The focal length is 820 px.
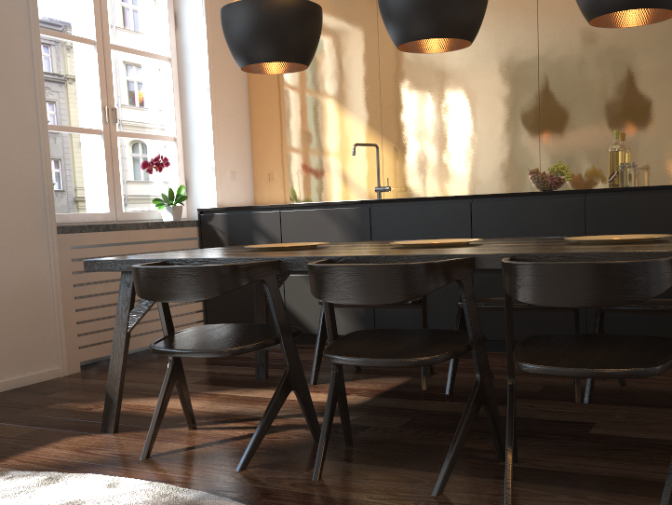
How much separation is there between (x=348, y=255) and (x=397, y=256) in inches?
6.9

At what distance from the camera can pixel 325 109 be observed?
581 cm

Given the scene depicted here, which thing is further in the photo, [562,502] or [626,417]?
[626,417]

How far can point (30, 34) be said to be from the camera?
173 inches

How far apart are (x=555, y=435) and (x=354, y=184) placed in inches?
124

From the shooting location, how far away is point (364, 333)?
2788 mm

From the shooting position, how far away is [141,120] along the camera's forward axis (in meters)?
50.1

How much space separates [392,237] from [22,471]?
8.74 feet

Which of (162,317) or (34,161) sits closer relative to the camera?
(162,317)

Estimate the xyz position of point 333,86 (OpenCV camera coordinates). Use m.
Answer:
(-0.01, -1.14, 5.77)

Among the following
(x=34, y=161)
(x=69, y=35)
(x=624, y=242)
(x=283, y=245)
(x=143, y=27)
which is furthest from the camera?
(x=143, y=27)

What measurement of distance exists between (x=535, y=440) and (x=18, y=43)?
3240 millimetres

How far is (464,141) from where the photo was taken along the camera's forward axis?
5334mm

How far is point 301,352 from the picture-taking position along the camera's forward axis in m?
4.90

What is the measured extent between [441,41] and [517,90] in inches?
80.8

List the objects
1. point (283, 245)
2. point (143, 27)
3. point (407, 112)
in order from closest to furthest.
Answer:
point (283, 245), point (407, 112), point (143, 27)

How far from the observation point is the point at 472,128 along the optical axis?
5.31m

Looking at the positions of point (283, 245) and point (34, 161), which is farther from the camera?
point (34, 161)

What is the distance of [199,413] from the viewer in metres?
3.47

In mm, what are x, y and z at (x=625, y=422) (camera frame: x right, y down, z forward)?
(1078, 630, 2994)

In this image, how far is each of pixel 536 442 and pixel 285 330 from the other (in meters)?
0.95

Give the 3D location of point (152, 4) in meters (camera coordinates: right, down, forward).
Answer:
(-11.03, -14.85, 51.03)

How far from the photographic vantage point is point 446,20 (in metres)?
2.92
